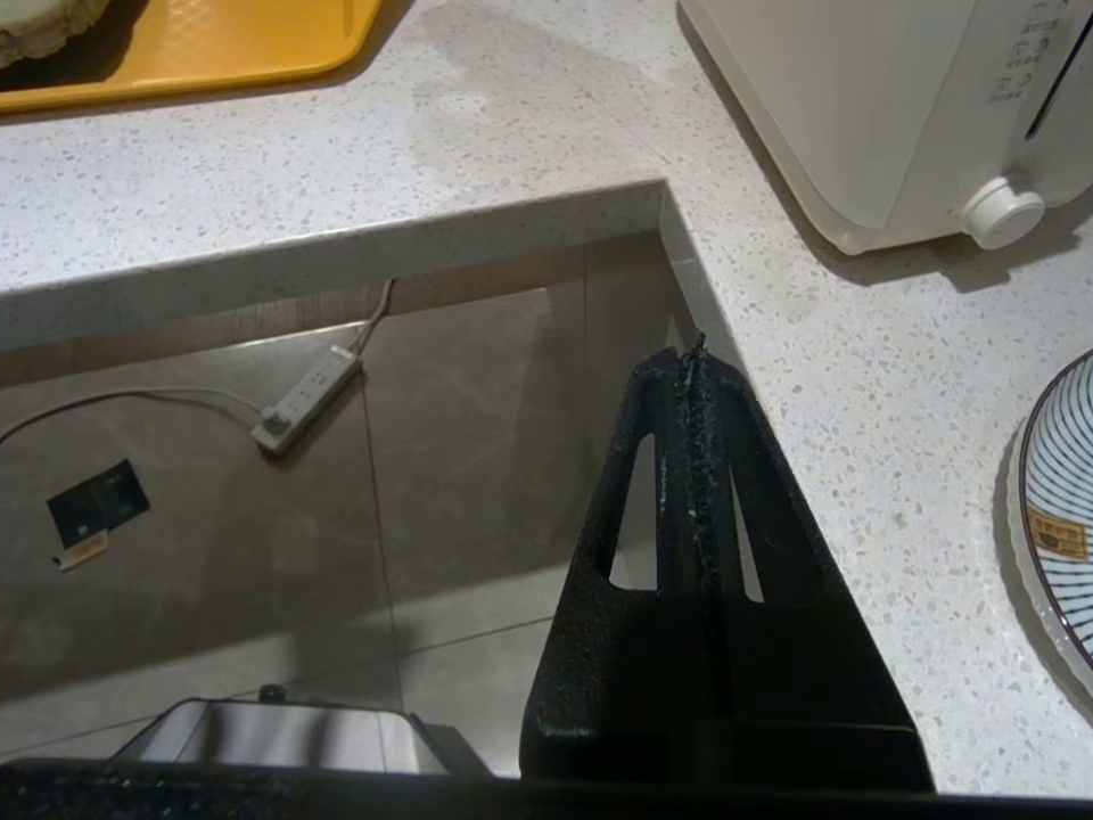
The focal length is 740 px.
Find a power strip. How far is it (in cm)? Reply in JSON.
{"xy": [294, 411], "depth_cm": 122.8}
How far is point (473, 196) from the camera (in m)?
0.354
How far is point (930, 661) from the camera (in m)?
0.255
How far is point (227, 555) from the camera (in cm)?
113.2
